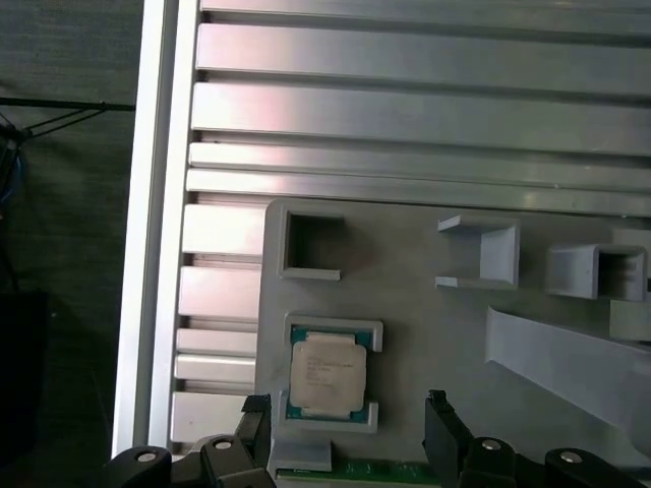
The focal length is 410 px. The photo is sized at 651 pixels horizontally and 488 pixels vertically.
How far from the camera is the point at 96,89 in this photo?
1.158m

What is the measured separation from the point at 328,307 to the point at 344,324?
0.017 m

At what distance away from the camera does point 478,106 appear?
0.261m

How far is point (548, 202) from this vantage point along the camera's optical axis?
257 millimetres

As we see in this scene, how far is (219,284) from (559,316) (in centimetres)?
21.4

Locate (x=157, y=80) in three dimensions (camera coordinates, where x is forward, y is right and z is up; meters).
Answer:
(0.261, -0.108, 0.109)

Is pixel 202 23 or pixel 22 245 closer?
pixel 202 23

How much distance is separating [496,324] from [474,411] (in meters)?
0.056

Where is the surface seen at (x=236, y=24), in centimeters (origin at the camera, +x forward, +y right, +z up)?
(26.6, -5.8, 14.8)

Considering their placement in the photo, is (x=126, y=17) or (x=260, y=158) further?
(x=126, y=17)

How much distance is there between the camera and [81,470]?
1.102 metres

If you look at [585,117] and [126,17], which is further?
[126,17]

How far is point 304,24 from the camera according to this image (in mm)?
265

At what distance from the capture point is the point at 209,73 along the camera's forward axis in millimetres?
265

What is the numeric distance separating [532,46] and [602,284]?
158mm

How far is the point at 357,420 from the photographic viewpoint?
23.4cm

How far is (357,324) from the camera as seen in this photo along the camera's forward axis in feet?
0.774

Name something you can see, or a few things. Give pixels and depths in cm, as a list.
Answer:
- cpu [326,377]: 23.1 cm
